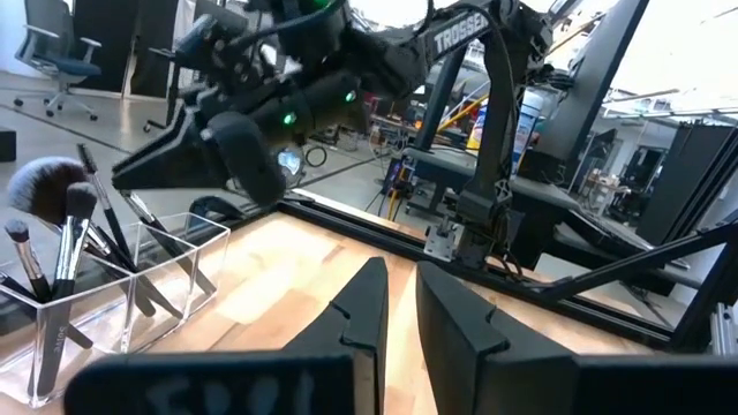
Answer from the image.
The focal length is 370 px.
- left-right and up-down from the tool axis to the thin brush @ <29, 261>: left by 22.8 cm / down by 5.4 cm
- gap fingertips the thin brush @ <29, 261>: 25.9 cm
